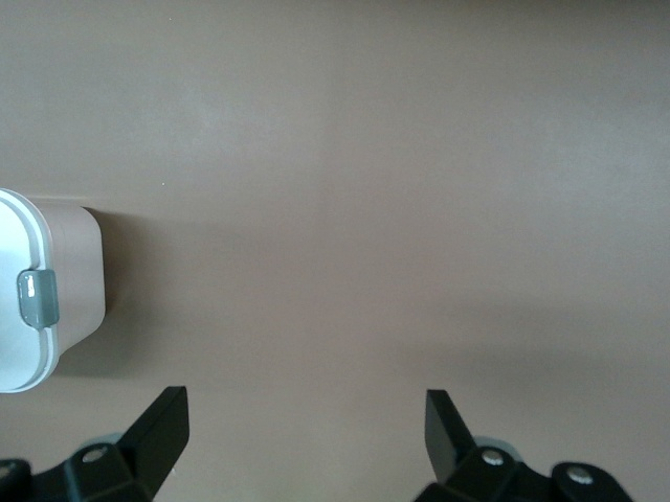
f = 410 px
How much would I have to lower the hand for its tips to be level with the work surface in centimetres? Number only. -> 41.2
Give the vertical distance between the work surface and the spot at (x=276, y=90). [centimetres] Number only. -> 0.0
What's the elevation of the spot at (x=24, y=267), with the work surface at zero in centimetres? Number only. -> 18.1
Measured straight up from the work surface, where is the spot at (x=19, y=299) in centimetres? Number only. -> 18.6
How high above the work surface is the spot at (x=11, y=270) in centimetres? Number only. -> 18.1
